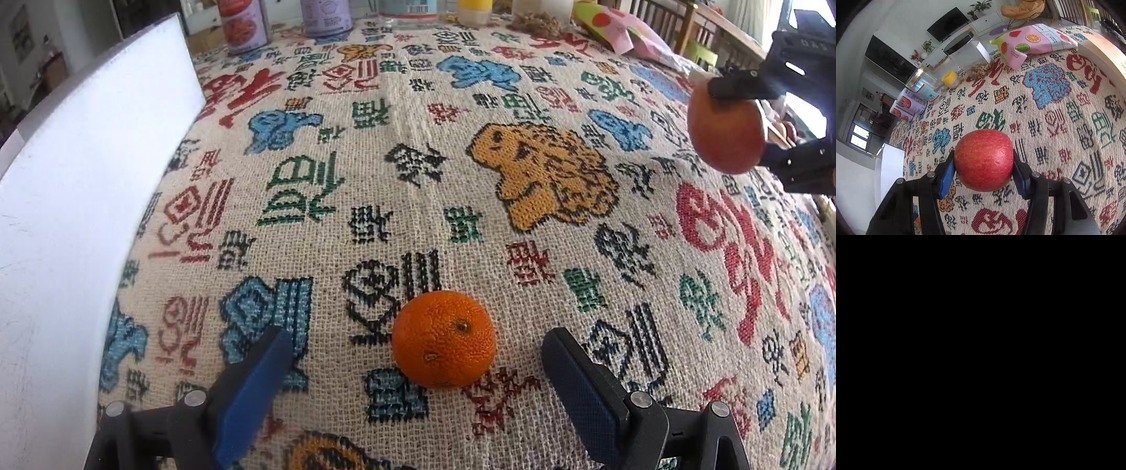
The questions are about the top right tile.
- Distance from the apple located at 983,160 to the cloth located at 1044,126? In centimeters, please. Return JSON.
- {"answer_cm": 11.2}
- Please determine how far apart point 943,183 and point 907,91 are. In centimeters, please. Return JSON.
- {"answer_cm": 39.3}
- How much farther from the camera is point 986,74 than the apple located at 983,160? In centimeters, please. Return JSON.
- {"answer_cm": 18.4}
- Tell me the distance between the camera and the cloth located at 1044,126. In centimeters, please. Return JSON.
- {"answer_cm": 14.6}
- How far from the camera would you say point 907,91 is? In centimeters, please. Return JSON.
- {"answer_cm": 32.7}
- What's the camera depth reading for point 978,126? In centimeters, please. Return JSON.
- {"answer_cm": 21.5}
